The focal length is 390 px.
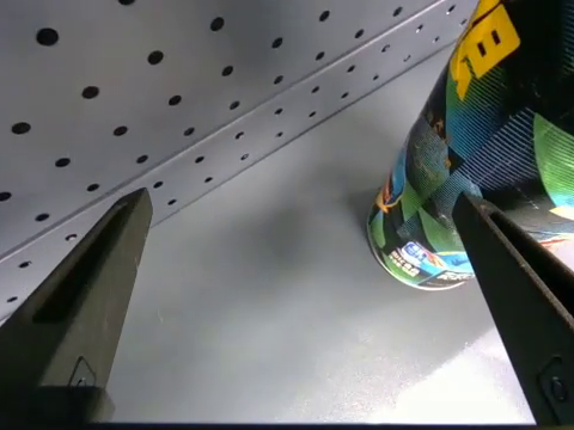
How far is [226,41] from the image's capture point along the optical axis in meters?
0.159

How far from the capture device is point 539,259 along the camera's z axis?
0.097m

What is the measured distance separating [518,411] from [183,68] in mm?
230

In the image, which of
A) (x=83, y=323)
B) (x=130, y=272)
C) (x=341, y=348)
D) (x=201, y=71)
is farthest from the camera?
(x=341, y=348)

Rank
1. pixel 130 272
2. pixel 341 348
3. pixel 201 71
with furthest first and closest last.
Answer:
pixel 341 348, pixel 201 71, pixel 130 272

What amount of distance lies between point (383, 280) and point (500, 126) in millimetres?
138

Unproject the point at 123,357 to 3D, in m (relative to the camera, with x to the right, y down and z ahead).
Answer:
(-0.092, 0.081, 0.217)

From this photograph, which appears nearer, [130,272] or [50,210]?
[130,272]

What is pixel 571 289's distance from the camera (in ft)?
0.295

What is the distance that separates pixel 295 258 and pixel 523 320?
0.151m

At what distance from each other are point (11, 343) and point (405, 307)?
0.196 m

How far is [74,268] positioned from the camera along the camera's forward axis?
9.0 cm

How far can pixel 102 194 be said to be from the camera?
192mm

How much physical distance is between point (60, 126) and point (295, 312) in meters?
0.150

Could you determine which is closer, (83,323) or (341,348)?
(83,323)

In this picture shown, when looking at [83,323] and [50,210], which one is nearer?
[83,323]

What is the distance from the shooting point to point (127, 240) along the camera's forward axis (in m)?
0.109

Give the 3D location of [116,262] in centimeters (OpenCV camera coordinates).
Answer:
(-4.4, 1.2, 10.0)

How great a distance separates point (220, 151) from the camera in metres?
0.221

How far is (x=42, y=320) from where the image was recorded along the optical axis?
0.078 metres

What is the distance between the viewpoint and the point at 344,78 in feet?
0.770

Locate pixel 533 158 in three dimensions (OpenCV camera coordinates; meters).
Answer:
(0.063, -0.014, 0.102)

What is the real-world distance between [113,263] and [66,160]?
86 millimetres
